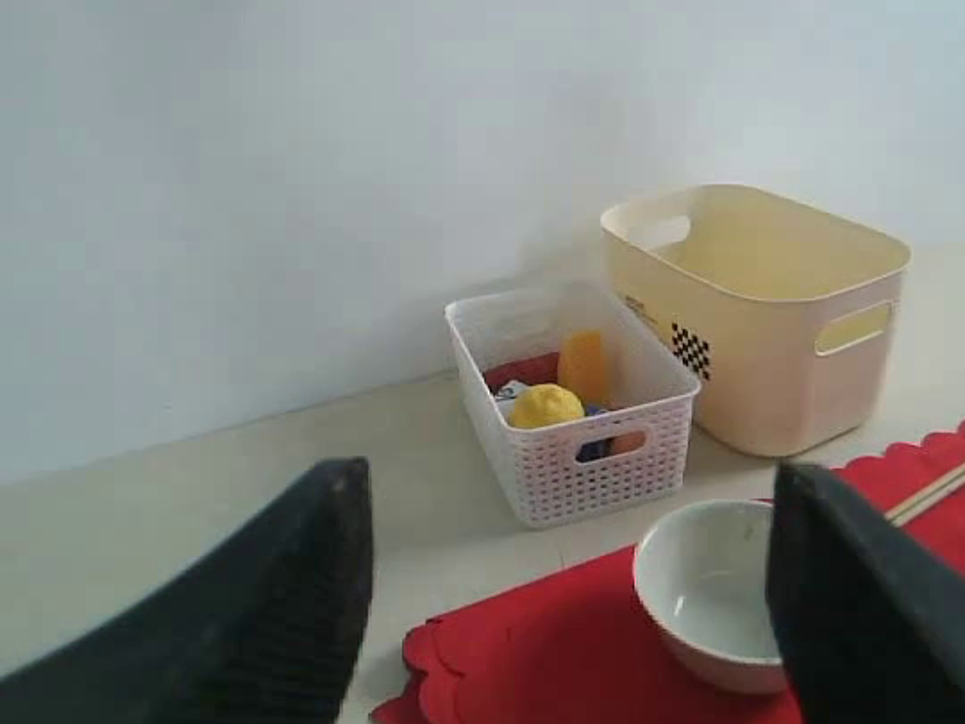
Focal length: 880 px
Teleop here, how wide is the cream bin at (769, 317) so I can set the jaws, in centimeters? 22.3cm
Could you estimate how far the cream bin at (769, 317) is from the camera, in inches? 24.2in
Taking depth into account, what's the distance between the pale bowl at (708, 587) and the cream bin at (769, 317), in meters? 0.186m
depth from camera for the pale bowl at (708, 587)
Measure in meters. 0.542m
